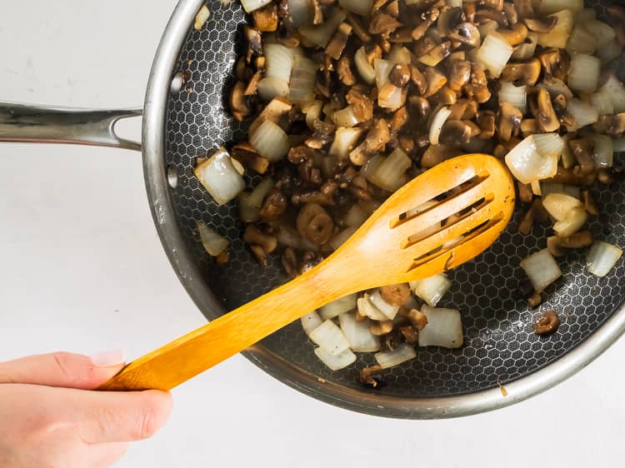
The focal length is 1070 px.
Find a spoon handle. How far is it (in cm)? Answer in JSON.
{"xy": [228, 333], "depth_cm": 52.5}
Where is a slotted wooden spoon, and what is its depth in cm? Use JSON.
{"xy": [357, 264], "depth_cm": 56.3}
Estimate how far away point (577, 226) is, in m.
0.630
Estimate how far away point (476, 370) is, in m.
0.630
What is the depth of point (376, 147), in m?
0.615
